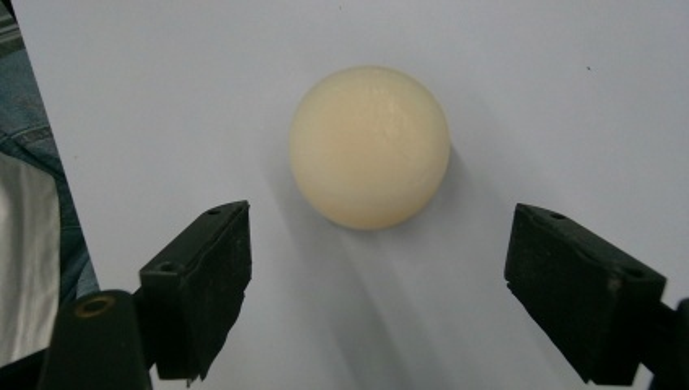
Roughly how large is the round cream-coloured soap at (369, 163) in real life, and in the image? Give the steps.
Physical span ≈ 6.5 cm
Edge pixels: (369, 67), (369, 228)
Span in the image = 228 − 67 = 161 px
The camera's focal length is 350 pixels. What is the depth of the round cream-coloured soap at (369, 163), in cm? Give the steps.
Depth = focal length × physical span / span in the image = 350 × 6.5 / 161 = 14.1 cm
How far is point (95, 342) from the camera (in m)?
0.053
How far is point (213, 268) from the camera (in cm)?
7.3
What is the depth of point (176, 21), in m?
0.195
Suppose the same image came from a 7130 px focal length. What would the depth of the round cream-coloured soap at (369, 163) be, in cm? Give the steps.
Depth = focal length × physical span / span in the image = 7130 × 6.5 / 161 = 287.9 cm
